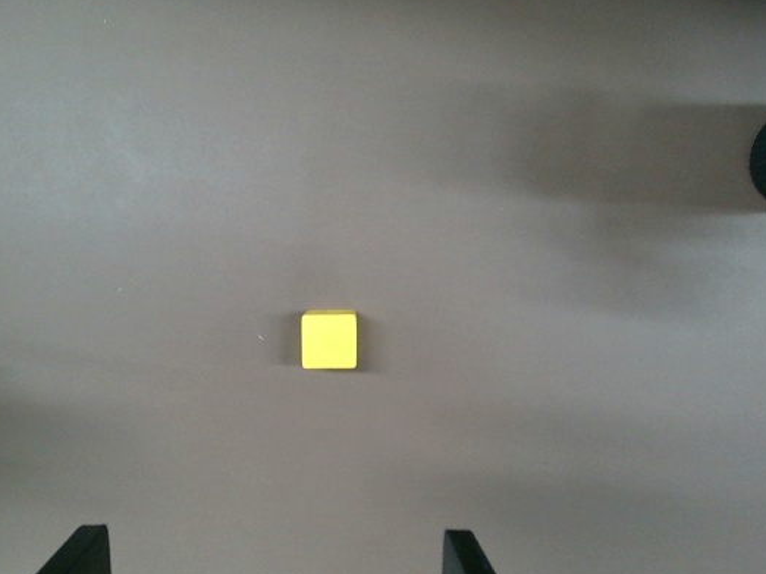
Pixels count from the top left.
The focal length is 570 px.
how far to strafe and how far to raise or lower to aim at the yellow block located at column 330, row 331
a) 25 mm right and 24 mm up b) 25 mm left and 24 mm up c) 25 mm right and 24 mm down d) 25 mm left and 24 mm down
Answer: a
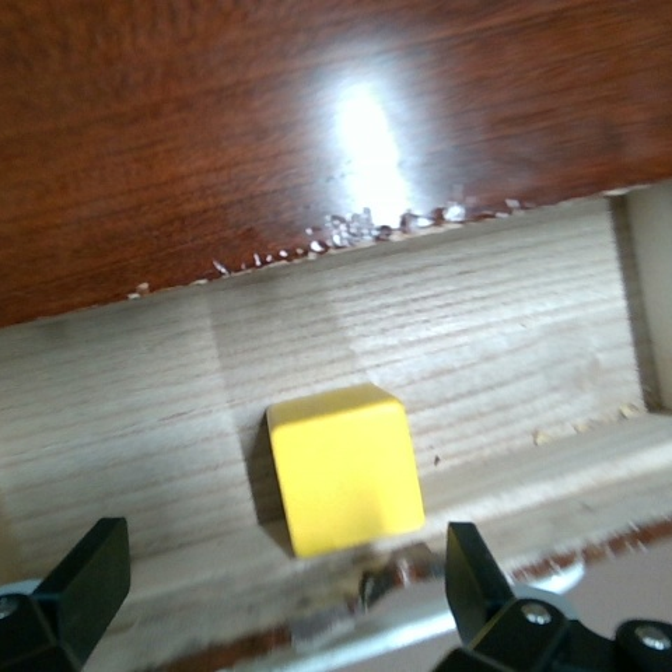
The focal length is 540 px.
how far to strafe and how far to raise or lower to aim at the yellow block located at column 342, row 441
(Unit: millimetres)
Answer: 16 mm right and 19 mm up
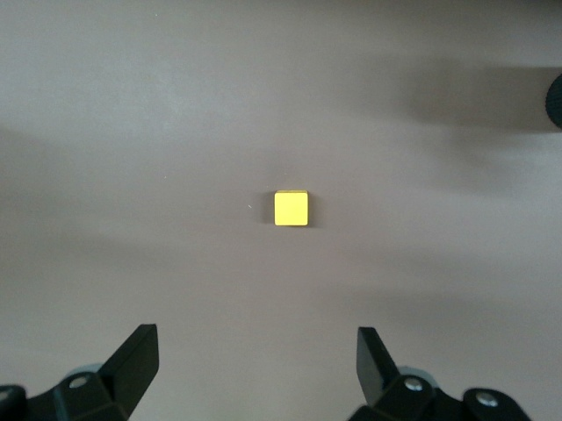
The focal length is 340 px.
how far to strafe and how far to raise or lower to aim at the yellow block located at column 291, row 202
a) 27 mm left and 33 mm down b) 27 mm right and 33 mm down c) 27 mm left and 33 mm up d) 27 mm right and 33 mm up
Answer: d
